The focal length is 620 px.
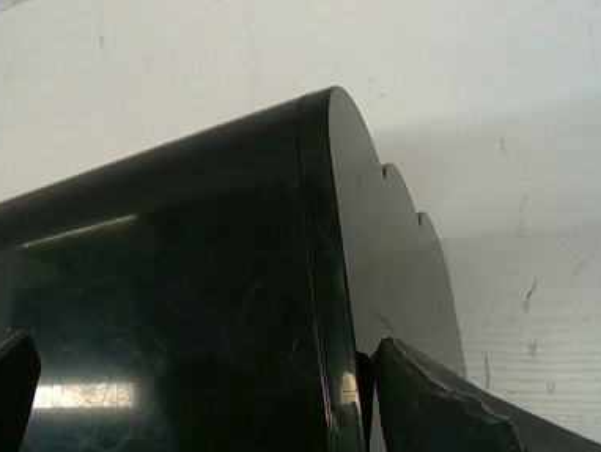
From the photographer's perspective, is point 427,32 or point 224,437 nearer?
point 224,437

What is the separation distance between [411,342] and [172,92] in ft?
0.980

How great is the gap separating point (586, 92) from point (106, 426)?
281 millimetres

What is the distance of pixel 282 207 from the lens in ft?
0.511

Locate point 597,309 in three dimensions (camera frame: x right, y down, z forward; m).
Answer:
(0.134, 0.039, 0.293)

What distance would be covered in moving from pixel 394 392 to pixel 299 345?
0.078ft

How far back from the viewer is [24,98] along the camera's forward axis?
0.494 m

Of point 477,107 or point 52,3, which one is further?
point 52,3

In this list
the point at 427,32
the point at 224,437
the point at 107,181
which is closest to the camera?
the point at 224,437

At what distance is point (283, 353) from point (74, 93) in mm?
393

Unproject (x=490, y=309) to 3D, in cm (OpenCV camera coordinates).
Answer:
(9.2, 4.1, 31.0)

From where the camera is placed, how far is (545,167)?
32.2cm

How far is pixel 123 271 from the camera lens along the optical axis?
0.171 m

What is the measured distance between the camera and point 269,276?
0.151 metres

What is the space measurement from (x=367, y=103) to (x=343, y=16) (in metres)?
0.064

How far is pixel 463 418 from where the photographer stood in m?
0.099

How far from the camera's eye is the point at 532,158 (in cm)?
32.5

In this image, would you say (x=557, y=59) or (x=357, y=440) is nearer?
(x=357, y=440)

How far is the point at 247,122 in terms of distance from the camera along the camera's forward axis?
0.595 ft

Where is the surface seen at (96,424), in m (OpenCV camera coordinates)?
(-0.055, 0.054, 0.158)

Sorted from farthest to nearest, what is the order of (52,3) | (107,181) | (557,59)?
(52,3) > (557,59) > (107,181)

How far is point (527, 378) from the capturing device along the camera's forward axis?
0.965ft
